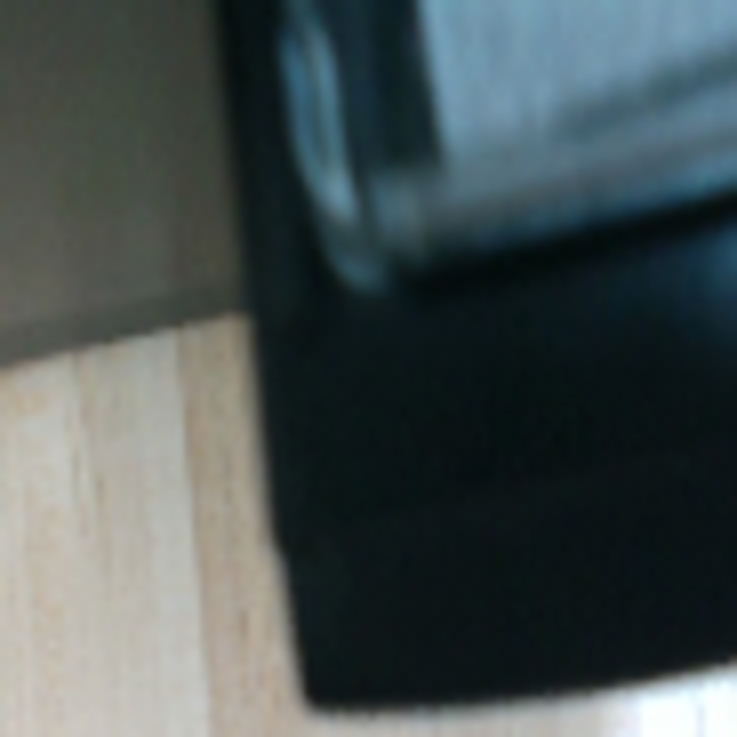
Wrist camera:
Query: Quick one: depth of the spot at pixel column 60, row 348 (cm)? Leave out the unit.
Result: 20.6
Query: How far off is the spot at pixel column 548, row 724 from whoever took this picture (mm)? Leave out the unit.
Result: 186
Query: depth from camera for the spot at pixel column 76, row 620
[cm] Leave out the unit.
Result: 19.7
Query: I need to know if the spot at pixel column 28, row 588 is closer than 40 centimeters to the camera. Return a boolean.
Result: true
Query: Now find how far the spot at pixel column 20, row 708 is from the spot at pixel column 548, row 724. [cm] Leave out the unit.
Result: 10.3
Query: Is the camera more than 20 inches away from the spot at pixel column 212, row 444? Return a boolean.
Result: false
